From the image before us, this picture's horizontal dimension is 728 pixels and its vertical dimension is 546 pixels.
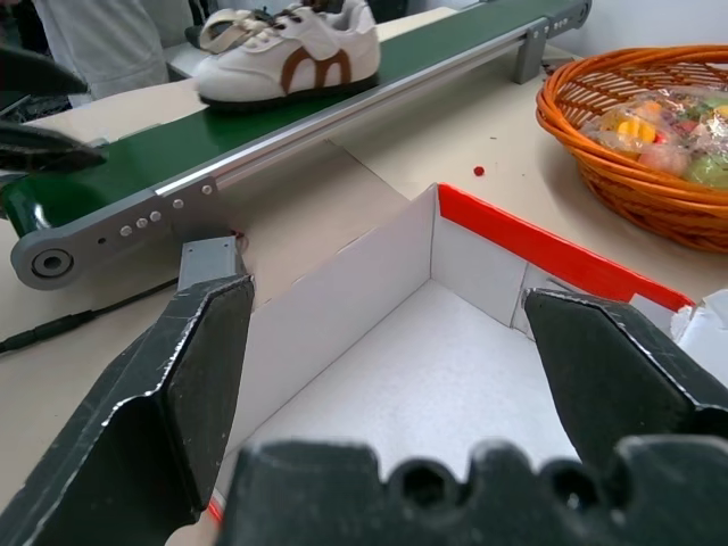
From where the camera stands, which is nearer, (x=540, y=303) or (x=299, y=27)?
(x=540, y=303)

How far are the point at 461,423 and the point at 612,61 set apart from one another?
39.7 centimetres

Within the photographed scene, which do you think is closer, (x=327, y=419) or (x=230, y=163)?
(x=327, y=419)

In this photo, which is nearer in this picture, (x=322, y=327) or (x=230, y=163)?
(x=322, y=327)

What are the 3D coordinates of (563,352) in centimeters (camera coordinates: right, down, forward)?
(4.0, 1.6, 8.7)

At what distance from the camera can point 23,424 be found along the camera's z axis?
25.5cm

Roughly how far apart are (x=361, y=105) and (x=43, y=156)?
9.49 inches

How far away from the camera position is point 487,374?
26.6 cm

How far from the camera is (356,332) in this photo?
28.2 cm

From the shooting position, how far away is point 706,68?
0.43m

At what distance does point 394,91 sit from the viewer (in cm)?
40.6

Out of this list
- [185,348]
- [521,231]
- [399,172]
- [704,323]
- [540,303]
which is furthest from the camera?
[399,172]

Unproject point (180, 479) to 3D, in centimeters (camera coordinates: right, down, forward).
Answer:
(-2.6, 3.0, 6.4)

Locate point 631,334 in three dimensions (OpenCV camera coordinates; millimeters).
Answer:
(42, 10, 69)

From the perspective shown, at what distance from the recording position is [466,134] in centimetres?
46.8

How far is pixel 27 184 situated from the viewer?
30.6cm

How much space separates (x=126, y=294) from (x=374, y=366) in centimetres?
19.0

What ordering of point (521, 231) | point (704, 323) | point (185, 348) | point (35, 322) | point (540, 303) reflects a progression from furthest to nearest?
1. point (35, 322)
2. point (521, 231)
3. point (704, 323)
4. point (540, 303)
5. point (185, 348)

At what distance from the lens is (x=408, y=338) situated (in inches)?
11.32

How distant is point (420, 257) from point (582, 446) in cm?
21.8

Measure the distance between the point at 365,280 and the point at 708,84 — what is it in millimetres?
412

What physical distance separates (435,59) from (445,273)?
0.821ft

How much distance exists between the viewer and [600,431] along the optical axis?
75 mm
